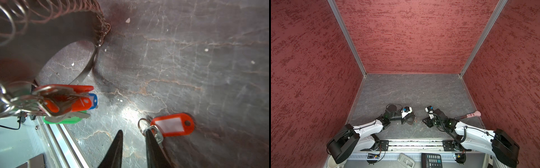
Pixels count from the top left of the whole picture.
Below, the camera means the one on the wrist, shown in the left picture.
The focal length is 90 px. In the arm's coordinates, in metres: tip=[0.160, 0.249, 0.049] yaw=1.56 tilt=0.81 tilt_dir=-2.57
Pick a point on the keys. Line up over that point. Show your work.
Keys: at (173, 124)
Where the gripper would land: (145, 126)
Gap right in the image: about 0.034 m
Gap up in the image: about 0.005 m
Image right, in the arm's axes = (cos(yaw), sin(yaw)) = (cos(1.56), sin(1.56)) = (0.011, 1.000)
Image up, in the arm's axes = (-sin(yaw), cos(yaw)) = (-1.000, 0.011)
Move = gap right * image right + gap up * image up = 0.034 * (0.011, 1.000) + 0.005 * (-1.000, 0.011) = (-0.005, 0.034) m
New position = tip + move = (0.160, 0.249) + (-0.005, 0.034) = (0.155, 0.283) m
Length of the move = sqrt((-0.005)^2 + 0.034^2) = 0.034 m
Lined up already (within 0.02 m)? 0.034 >= 0.02, so no
